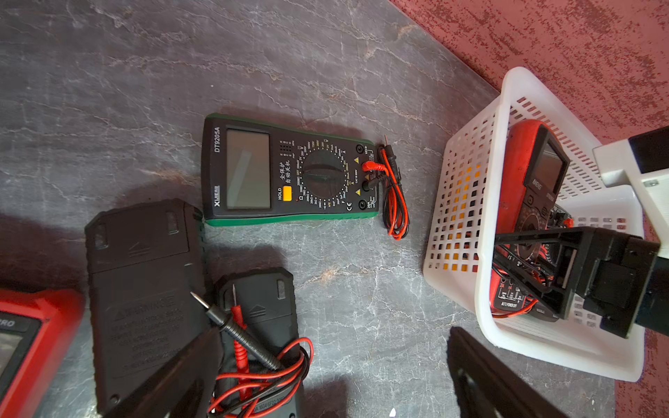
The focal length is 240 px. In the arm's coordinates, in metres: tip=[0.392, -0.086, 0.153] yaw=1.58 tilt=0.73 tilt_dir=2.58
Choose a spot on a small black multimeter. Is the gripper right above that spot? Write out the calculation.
Small black multimeter: at (260, 311)
Where the gripper would land: (275, 289)
Error right in the image ≈ -0.011 m
Error up in the image ≈ -0.014 m
Image right, in the arm's axes = (cos(yaw), sin(yaw)) = (cos(1.58), sin(1.58)) = (-0.009, 1.000)
Image up, in the arm's axes = (-sin(yaw), cos(yaw)) = (-1.000, -0.009)
Move = error right × image right + error up × image up = -0.011 × (-0.009, 1.000) + (-0.014) × (-1.000, -0.009) = (0.014, -0.011) m
New position = tip + move = (0.392, -0.086) + (0.014, -0.011) = (0.406, -0.097) m
Length of the move = √(0.014² + (-0.011)²) = 0.018 m
Lined up (within 0.02 m)? 0.018 < 0.02, so yes
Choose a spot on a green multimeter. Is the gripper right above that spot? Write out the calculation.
Green multimeter: at (289, 170)
Where the gripper would land: (275, 289)
Error right in the image ≈ 0.011 m
Error up in the image ≈ 0.096 m
Image right, in the arm's axes = (cos(yaw), sin(yaw)) = (cos(1.58), sin(1.58)) = (-0.009, 1.000)
Image up, in the arm's axes = (-sin(yaw), cos(yaw)) = (-1.000, -0.009)
Move = error right × image right + error up × image up = 0.011 × (-0.009, 1.000) + 0.096 × (-1.000, -0.009) = (-0.096, 0.010) m
New position = tip + move = (0.392, -0.086) + (-0.096, 0.010) = (0.296, -0.076) m
Length of the move = √((-0.096)² + 0.010²) = 0.097 m
Lined up (within 0.02 m)? 0.097 ≥ 0.02, so no
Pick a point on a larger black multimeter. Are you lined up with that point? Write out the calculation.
Larger black multimeter: at (141, 289)
Where the gripper would land: (275, 289)
Error right in the image ≈ -0.085 m
Error up in the image ≈ 0.009 m
Image right, in the arm's axes = (cos(yaw), sin(yaw)) = (cos(1.58), sin(1.58)) = (-0.009, 1.000)
Image up, in the arm's axes = (-sin(yaw), cos(yaw)) = (-1.000, -0.009)
Move = error right × image right + error up × image up = -0.085 × (-0.009, 1.000) + 0.009 × (-1.000, -0.009) = (-0.008, -0.085) m
New position = tip + move = (0.392, -0.086) + (-0.008, -0.085) = (0.384, -0.171) m
Length of the move = √((-0.008)² + (-0.085)²) = 0.085 m
Lined up (within 0.02 m)? 0.085 ≥ 0.02, so no
